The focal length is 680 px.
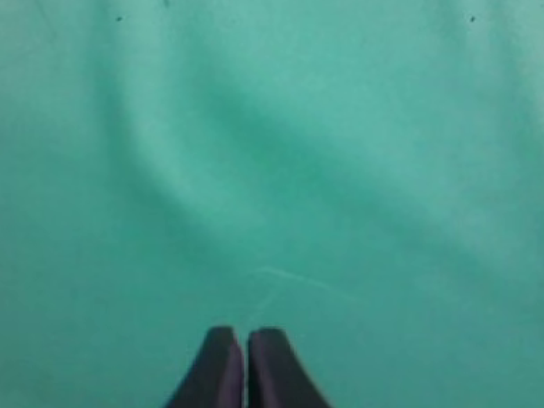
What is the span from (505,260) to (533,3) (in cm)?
9.7

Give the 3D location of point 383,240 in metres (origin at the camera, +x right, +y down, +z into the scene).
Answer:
(0.041, 0.013, 0.251)

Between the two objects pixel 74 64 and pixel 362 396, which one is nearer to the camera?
pixel 362 396

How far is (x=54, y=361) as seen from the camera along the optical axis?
254mm

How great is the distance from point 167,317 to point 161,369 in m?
0.02

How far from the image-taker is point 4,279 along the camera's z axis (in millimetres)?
259

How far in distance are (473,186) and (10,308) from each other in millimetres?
179

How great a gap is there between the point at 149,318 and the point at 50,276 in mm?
42

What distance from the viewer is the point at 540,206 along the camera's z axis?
0.25 metres

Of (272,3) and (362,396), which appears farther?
(272,3)

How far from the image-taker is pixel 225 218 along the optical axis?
25.7cm

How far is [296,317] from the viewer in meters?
0.25

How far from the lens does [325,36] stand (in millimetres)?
262

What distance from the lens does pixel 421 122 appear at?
0.26m

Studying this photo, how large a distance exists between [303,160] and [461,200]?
5.9cm

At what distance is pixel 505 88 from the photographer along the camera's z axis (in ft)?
0.83

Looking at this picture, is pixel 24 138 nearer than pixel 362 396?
No

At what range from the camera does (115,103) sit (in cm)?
26.5

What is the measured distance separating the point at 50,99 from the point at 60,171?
0.03 metres

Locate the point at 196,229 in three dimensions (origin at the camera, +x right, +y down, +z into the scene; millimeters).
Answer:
(-29, 10, 257)

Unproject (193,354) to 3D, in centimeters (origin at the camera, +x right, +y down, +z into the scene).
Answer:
(-2.9, 5.5, 25.1)
